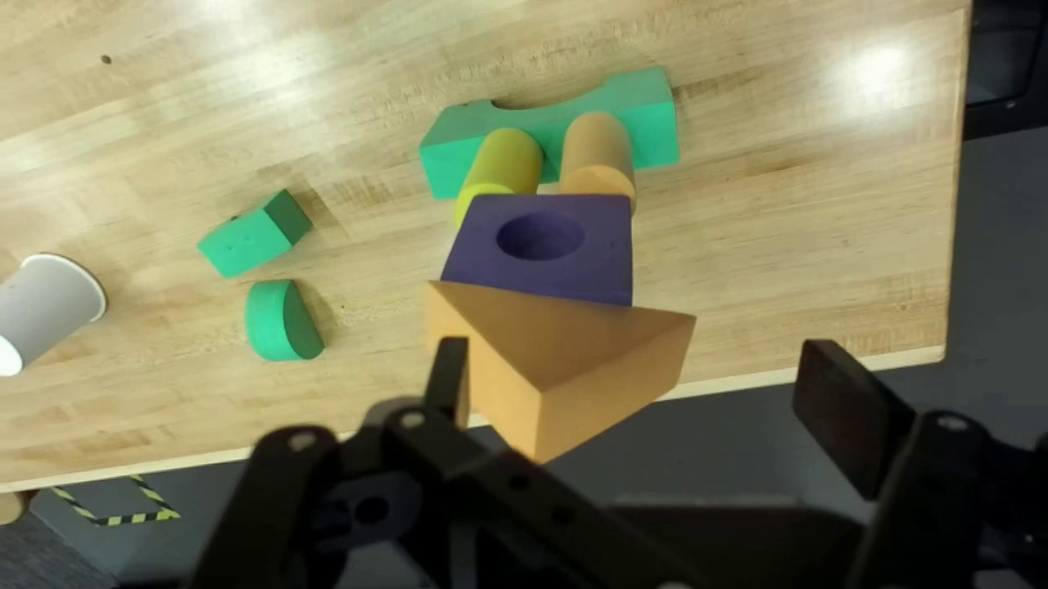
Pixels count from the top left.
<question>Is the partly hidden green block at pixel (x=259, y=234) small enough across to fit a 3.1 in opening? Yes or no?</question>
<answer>yes</answer>
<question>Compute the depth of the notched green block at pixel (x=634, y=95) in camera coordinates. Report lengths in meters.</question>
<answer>0.350</answer>
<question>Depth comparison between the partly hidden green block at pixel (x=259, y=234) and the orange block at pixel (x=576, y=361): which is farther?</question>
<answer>partly hidden green block</answer>
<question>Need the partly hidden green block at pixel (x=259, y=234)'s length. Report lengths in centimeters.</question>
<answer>8.2</answer>
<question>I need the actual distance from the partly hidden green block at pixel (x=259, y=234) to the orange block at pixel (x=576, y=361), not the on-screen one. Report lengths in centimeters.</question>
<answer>34.6</answer>
